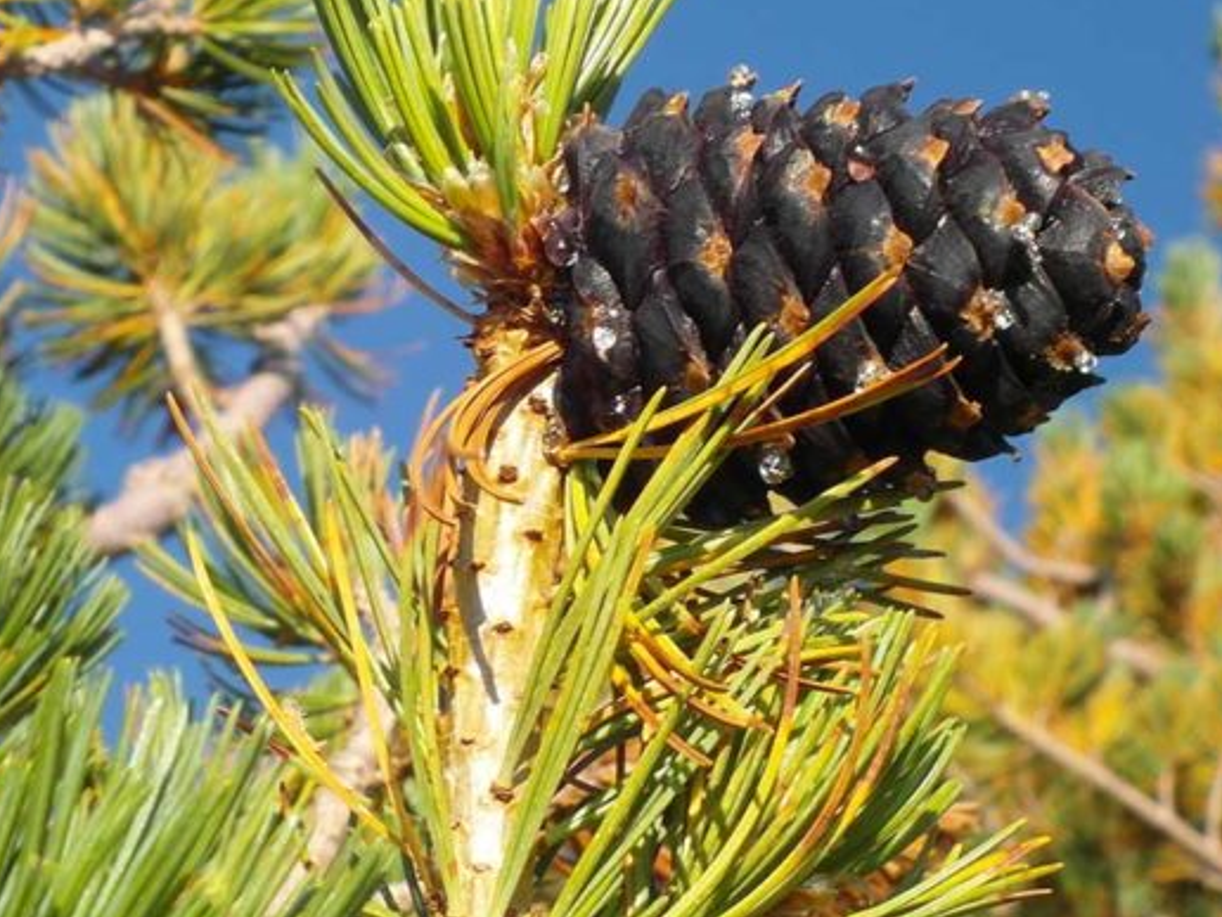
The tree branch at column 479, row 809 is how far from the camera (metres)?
0.537 m
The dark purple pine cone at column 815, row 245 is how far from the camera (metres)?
0.537 m
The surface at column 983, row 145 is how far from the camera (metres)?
0.541 m
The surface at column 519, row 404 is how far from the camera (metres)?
0.561 m
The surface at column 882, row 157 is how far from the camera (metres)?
0.539 m
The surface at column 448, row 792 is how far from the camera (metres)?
0.538 m
